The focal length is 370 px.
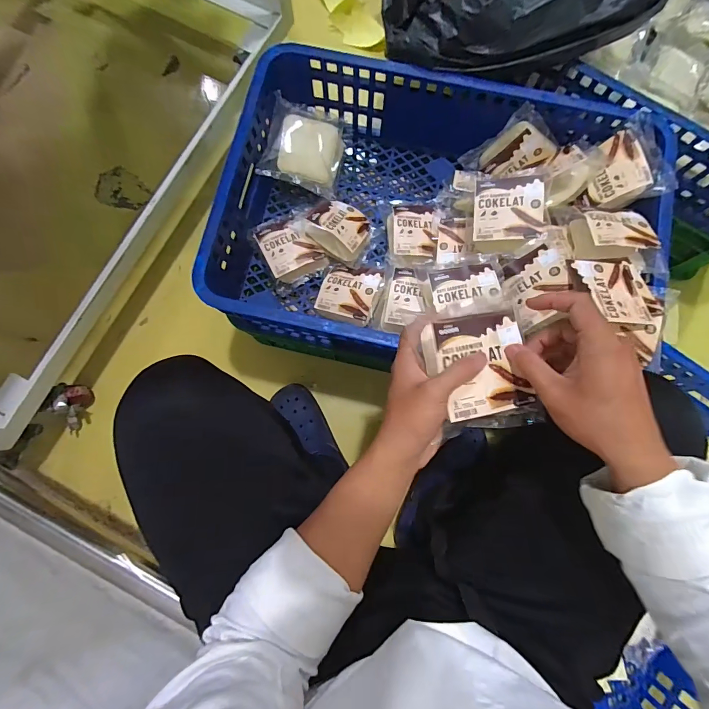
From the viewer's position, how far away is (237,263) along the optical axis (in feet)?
1.91

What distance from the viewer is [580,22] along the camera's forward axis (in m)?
0.49

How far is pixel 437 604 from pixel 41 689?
482mm

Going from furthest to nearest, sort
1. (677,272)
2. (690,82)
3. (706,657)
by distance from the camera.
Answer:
(677,272)
(690,82)
(706,657)

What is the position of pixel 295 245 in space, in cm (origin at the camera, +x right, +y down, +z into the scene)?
(-9.4, -17.4, 58.3)

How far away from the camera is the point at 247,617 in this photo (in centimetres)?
28.5

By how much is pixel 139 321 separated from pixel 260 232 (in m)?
0.35

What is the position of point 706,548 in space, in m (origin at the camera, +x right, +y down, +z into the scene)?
(0.241, 0.133, 0.251)

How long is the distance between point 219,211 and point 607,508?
21.21 inches

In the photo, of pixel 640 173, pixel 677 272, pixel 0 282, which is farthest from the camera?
pixel 0 282

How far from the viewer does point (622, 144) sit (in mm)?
528

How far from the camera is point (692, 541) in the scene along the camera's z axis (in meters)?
0.25

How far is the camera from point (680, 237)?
0.67 meters

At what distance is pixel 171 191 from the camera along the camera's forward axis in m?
0.68

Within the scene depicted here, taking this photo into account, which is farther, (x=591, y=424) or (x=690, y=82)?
(x=690, y=82)

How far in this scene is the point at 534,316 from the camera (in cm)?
46.8

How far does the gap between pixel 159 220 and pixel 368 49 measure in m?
0.66

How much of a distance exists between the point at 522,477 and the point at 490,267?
0.881 ft

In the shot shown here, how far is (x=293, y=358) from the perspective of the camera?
74.3 centimetres

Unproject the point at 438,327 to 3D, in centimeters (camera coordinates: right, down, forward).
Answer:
(7.6, -2.4, 32.9)

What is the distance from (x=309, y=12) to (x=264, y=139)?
52.1cm

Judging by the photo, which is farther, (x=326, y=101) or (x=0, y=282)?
(x=0, y=282)

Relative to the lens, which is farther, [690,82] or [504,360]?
[690,82]
